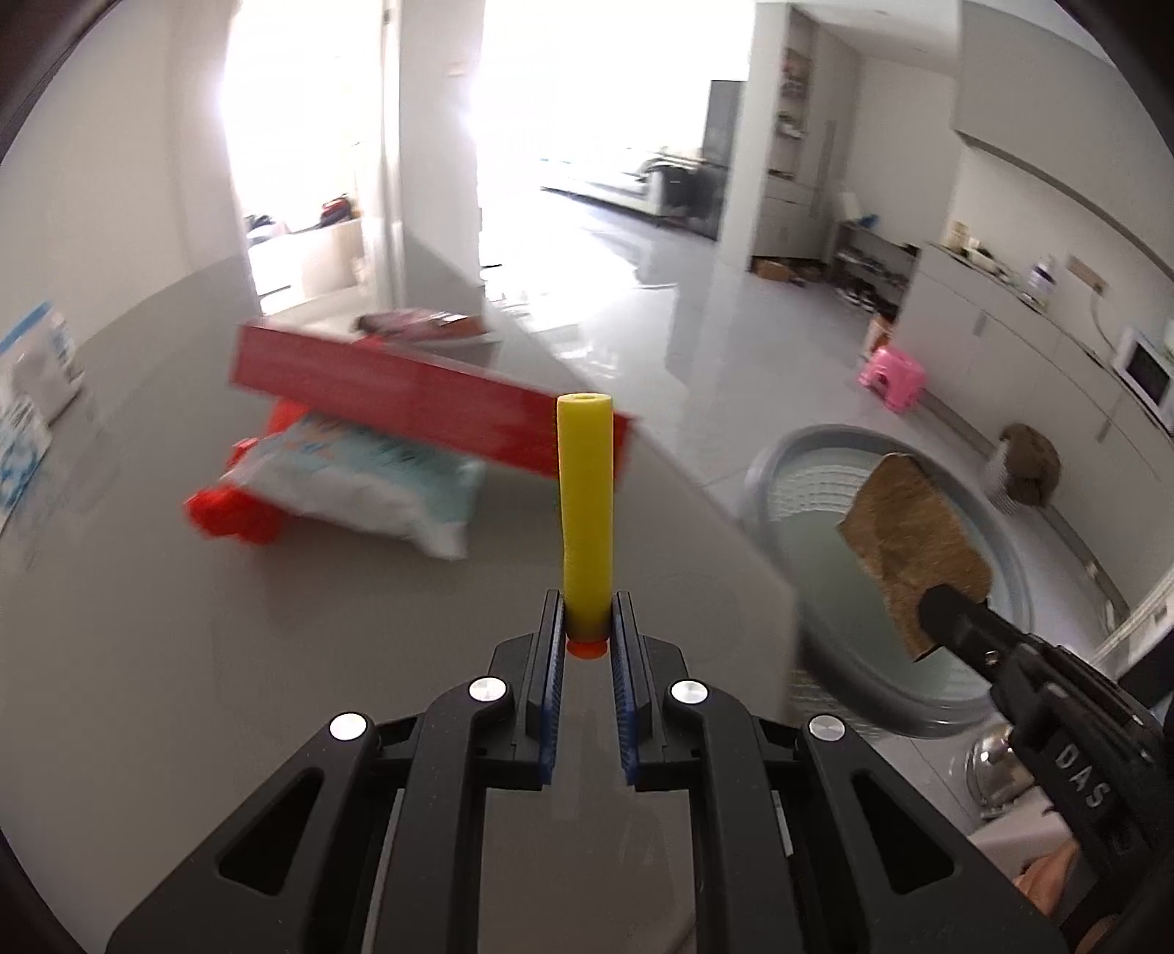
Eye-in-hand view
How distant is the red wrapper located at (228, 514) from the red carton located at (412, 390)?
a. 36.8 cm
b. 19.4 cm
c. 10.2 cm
c.

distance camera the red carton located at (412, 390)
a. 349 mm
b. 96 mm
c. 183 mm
c.

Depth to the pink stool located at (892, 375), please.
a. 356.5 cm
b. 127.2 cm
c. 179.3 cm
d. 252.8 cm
c.

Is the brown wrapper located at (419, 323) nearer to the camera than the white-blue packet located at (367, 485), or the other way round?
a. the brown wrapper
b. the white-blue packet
b.

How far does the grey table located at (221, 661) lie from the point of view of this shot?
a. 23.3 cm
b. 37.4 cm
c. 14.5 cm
c.

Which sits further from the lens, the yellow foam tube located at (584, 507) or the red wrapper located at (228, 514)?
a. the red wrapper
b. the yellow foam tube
a.

